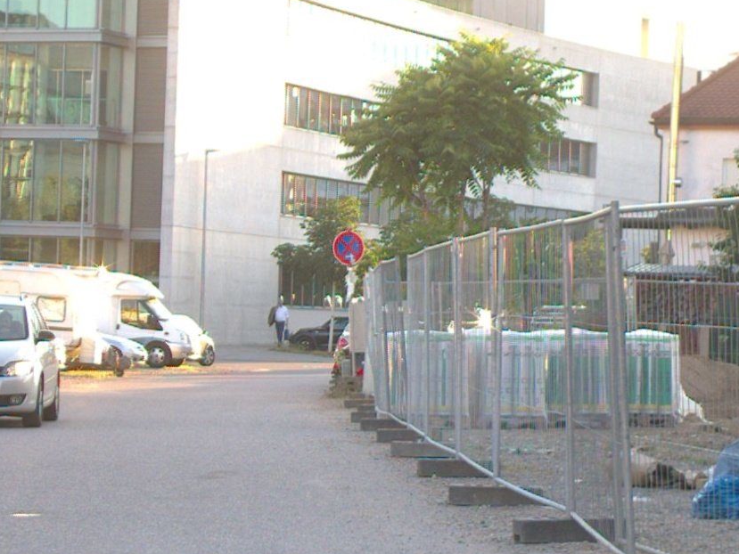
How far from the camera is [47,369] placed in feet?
118

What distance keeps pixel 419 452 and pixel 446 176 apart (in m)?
26.4

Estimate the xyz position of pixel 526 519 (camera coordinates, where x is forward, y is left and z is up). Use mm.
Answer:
(20911, -1070, -1647)

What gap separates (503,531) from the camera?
19840 mm

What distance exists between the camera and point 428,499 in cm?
2292

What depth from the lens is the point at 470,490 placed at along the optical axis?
24050mm

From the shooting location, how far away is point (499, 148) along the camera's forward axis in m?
53.8

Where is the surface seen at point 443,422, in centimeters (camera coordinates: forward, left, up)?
(3112, -76, -147)

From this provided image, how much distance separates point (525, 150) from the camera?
5371 centimetres

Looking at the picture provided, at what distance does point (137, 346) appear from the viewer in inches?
2866

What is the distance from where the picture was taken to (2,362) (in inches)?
1407

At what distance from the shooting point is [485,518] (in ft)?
68.6

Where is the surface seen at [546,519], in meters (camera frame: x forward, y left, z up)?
(20.88, -1.21, -1.65)
